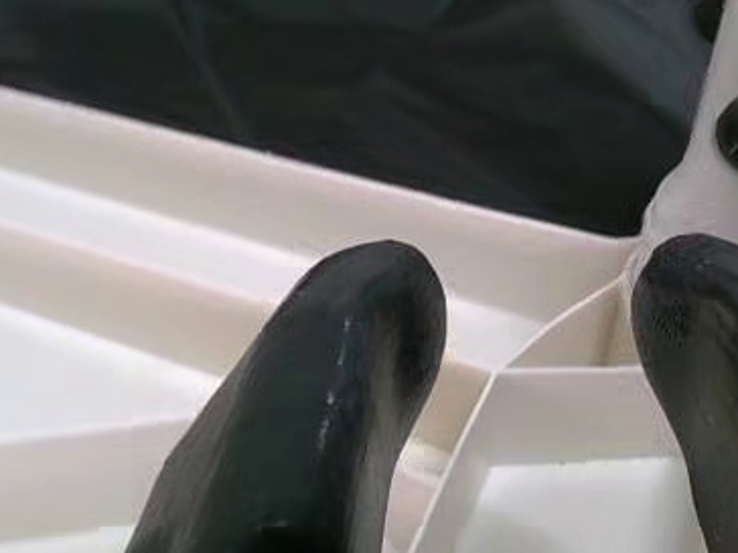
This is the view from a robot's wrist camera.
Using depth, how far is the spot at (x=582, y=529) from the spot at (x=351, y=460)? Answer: approximately 11.0 centimeters
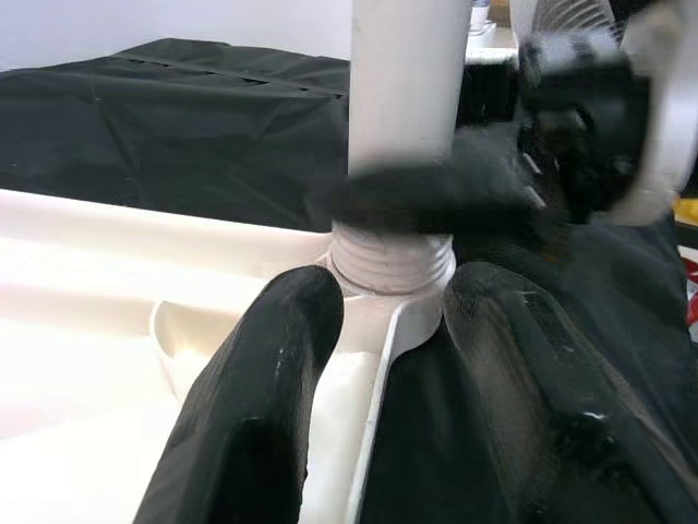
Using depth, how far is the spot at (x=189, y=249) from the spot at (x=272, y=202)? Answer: approximately 6.6 centimeters
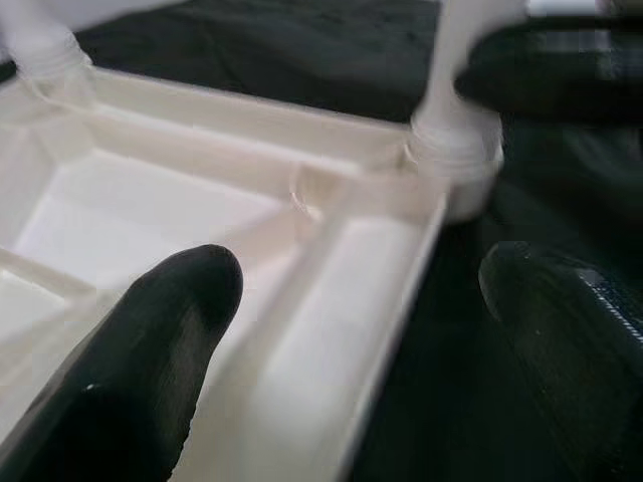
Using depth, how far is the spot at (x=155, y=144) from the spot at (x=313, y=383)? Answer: approximately 20.4 centimeters
